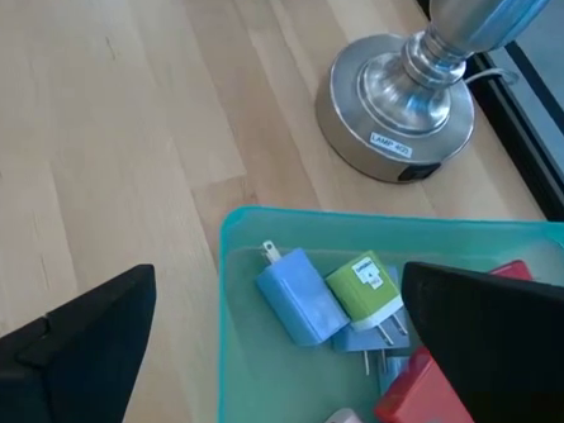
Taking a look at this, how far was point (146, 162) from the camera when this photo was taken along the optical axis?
1.013ft

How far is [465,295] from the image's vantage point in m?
0.086

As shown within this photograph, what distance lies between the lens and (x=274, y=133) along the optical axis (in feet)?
1.132

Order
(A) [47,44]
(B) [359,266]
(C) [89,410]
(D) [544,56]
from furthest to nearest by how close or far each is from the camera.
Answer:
(D) [544,56] > (A) [47,44] > (B) [359,266] > (C) [89,410]

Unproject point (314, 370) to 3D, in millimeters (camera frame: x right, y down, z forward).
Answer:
(22, 110, 286)

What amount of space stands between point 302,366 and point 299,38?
288mm

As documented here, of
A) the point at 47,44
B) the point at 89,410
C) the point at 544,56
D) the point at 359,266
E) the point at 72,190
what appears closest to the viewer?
the point at 89,410

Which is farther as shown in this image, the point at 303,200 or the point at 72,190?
the point at 303,200

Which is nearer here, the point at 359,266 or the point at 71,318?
the point at 71,318

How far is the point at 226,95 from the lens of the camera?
0.347m

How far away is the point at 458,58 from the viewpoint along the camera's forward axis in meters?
0.288

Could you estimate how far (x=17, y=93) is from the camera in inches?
11.90

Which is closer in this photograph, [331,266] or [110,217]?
[110,217]

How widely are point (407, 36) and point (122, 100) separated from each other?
0.934 ft

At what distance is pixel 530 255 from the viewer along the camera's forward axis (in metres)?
0.325

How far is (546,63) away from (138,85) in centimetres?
191.9

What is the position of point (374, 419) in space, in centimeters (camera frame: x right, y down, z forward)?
(6.2, 14.2, 28.6)

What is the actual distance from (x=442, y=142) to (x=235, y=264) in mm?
188

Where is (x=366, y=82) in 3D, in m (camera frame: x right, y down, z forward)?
(0.066, -0.102, 0.334)

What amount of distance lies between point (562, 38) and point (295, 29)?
193.9 centimetres

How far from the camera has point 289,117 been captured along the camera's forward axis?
35.5 cm

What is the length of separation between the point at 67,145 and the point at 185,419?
0.213 m

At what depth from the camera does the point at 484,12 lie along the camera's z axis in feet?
0.798
